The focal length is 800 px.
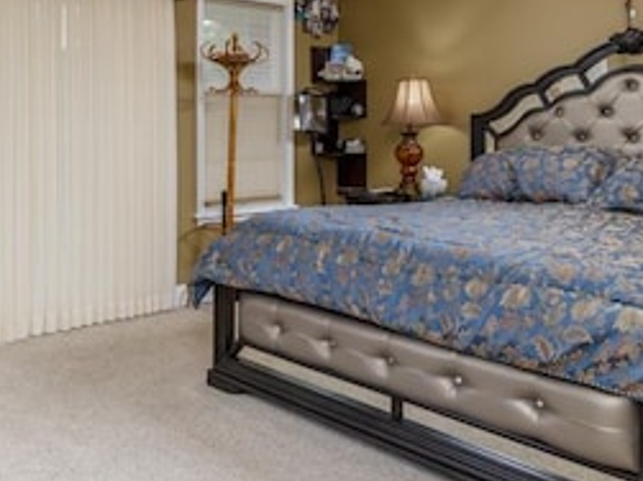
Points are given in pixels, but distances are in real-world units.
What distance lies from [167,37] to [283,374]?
2.41 meters

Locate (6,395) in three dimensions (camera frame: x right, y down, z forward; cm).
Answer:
(-139, 67, 356)

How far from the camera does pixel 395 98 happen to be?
5.52 m

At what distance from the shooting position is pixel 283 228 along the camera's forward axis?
3361 mm

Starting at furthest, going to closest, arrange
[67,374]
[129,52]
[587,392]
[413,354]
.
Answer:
[129,52] → [67,374] → [413,354] → [587,392]

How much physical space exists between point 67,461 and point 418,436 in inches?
48.9

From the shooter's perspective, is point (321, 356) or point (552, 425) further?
point (321, 356)

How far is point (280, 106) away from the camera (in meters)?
5.76

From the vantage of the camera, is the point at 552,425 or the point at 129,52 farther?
the point at 129,52

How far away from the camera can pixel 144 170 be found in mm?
4848

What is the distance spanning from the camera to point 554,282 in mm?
2444

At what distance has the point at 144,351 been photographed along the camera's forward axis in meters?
4.24

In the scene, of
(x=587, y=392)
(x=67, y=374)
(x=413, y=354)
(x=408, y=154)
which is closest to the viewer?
(x=587, y=392)

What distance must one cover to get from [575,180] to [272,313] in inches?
71.4

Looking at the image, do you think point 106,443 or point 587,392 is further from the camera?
point 106,443

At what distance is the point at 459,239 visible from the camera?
9.65 ft

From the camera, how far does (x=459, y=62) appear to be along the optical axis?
5.31m

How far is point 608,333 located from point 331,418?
4.09 ft

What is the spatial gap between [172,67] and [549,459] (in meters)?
3.29

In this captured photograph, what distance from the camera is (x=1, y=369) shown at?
3905 mm

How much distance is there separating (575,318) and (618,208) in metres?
1.81

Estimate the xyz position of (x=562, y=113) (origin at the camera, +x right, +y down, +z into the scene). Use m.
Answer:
(1.40, -0.76, 4.71)

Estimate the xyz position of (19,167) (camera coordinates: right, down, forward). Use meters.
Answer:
(-1.66, -0.41, 4.28)
